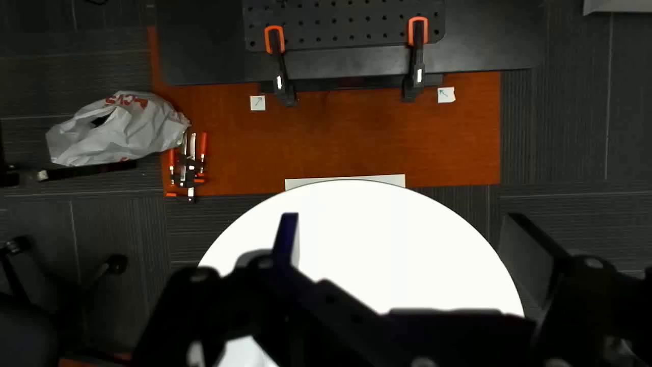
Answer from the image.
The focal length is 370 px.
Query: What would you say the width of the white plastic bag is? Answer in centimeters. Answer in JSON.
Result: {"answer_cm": 21.4}
